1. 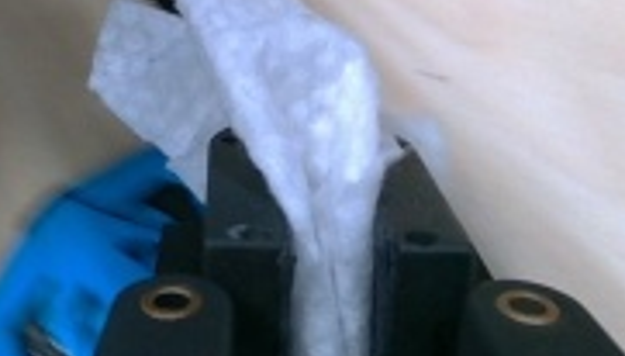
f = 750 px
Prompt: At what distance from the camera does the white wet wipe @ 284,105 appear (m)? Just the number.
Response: 0.094

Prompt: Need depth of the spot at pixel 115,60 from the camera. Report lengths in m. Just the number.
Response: 0.107

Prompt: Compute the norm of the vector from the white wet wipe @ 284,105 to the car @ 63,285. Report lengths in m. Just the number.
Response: 0.052

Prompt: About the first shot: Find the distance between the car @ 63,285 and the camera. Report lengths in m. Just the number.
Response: 0.119

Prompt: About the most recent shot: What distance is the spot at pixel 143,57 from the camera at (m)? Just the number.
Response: 0.104

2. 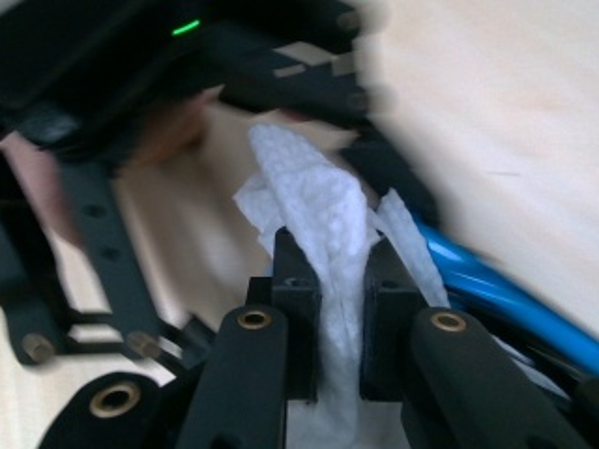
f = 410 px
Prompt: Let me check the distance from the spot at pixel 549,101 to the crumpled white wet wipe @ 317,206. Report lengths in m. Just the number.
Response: 0.101

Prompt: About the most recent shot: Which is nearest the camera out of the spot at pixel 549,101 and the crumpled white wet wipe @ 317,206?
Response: crumpled white wet wipe @ 317,206

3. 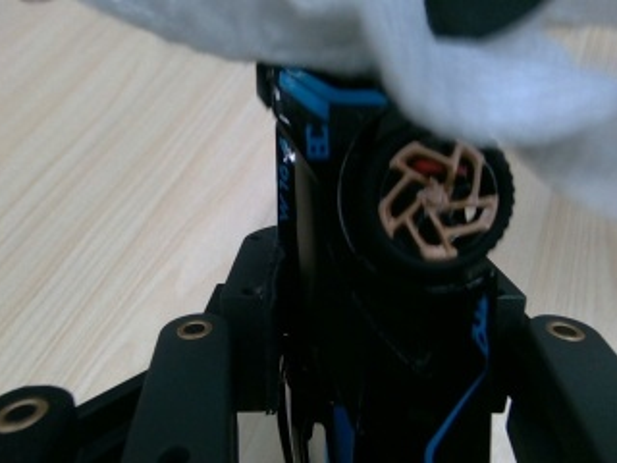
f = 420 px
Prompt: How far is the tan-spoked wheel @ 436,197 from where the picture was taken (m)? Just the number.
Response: 0.068

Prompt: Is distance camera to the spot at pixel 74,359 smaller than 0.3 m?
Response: Yes

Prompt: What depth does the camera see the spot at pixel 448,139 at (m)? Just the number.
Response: 0.067

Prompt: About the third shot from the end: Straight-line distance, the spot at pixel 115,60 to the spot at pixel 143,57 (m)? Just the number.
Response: 0.006

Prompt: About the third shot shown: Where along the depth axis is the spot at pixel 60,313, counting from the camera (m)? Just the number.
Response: 0.199

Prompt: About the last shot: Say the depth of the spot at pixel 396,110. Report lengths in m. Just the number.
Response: 0.067

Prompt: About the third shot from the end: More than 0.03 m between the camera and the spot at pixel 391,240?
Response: Yes

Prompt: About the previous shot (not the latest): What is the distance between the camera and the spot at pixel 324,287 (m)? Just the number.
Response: 0.103

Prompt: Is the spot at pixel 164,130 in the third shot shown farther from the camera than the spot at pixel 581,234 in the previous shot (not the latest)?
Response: Yes

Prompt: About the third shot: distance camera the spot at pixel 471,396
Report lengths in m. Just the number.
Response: 0.073

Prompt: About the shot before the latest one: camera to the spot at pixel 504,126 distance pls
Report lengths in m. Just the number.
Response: 0.150

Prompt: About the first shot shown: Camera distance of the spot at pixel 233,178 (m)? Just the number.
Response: 0.088

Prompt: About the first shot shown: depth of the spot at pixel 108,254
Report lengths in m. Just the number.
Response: 0.115

